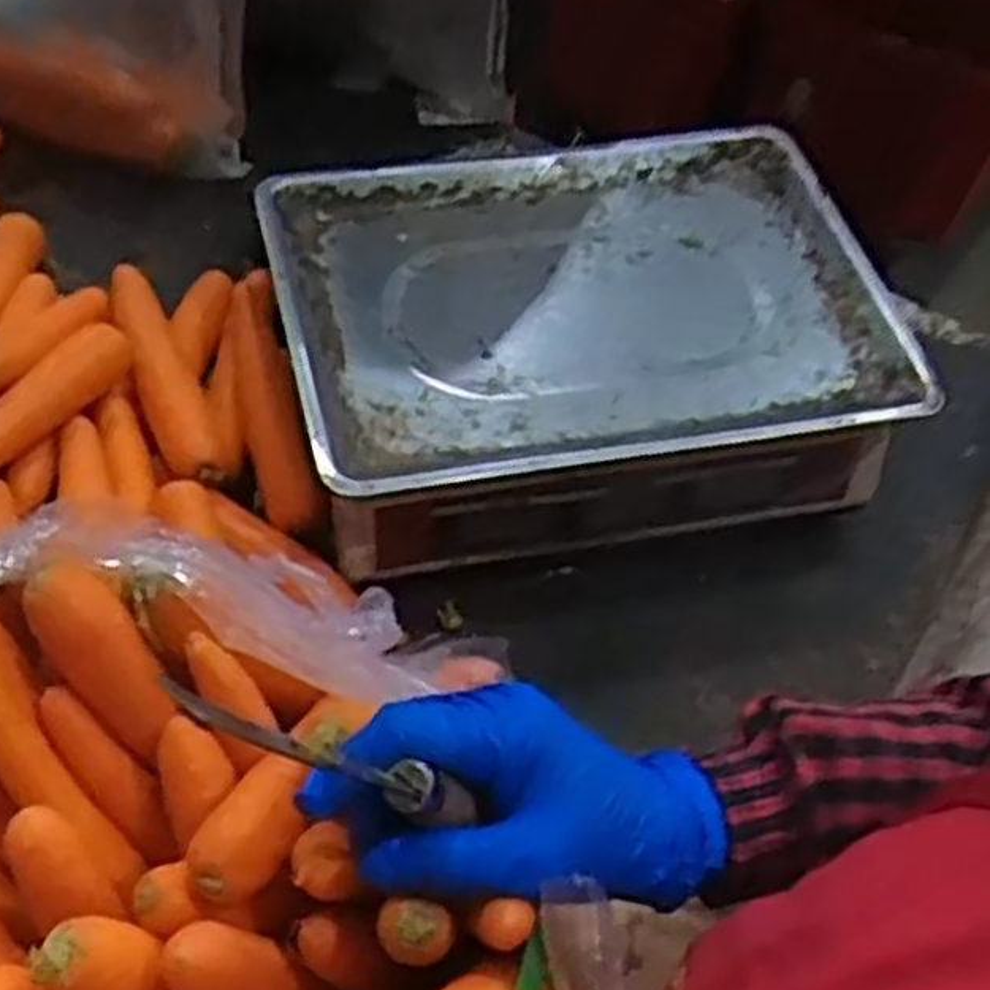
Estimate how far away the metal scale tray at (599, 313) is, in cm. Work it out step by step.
Edges: (285, 343), (869, 261)
Actual span ≈ 34.0 cm
Apparent span = √((869 - 285)² + (343 - 261)²) = 590 px
Focal length ≈ 1170 px
Distance = focal length × actual span / apparent span = 1170 × 34.0 / 590 = 67.4 cm
